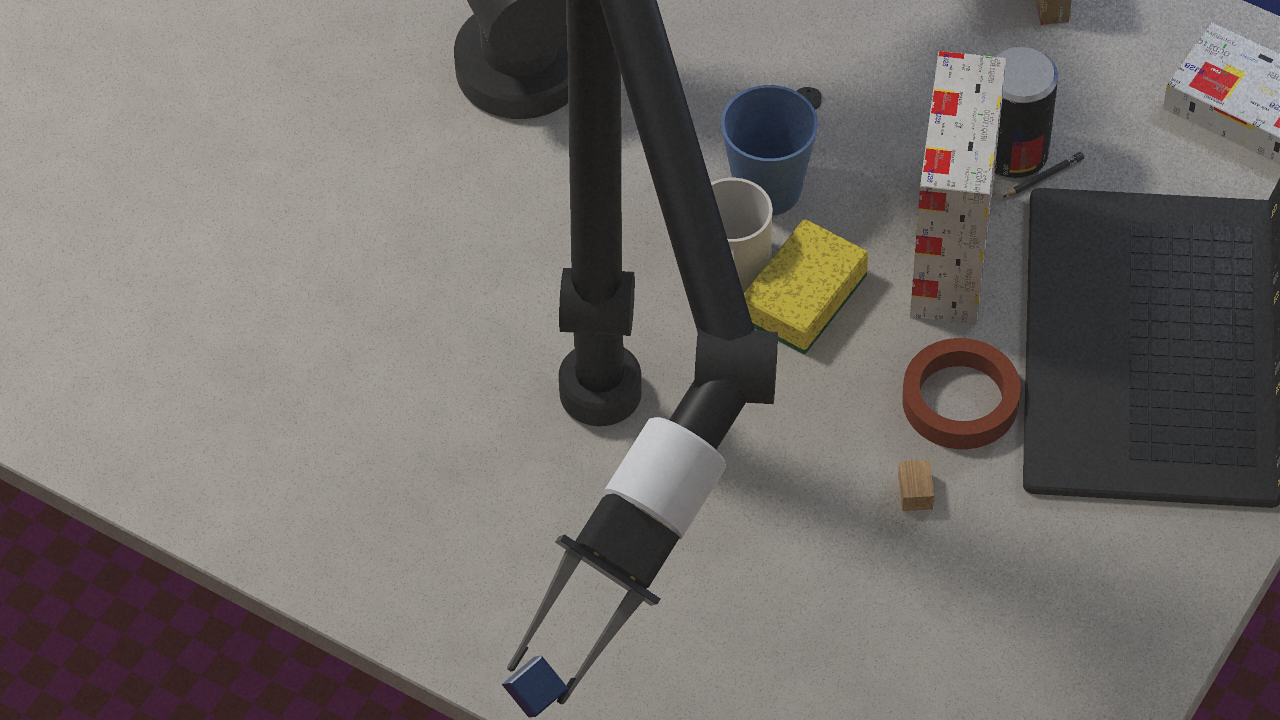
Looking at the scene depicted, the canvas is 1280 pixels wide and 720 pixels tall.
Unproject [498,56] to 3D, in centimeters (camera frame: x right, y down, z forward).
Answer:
(-13.4, -28.7, 357.4)

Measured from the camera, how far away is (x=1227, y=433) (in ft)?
11.076

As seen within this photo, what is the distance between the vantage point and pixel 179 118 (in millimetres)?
3611

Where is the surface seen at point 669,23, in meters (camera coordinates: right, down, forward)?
(0.029, -0.326, 3.670)

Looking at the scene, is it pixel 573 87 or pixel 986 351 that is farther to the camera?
pixel 986 351

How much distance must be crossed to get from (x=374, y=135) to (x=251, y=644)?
0.852 m

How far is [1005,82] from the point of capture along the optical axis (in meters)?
3.467

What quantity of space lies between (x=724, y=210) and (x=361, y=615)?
0.523m

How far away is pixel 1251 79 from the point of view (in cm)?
357.4

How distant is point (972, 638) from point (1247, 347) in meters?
0.395

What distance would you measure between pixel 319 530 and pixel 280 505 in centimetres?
4.5

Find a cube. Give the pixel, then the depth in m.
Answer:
(535, 686), 2.853 m

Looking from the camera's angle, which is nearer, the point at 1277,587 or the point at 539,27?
the point at 539,27

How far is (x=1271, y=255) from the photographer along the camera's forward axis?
3.483 m

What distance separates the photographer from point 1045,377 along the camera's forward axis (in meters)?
3.414

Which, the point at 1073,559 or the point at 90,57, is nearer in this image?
the point at 1073,559

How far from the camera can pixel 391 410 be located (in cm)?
341.7

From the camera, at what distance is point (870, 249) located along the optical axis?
3.513m
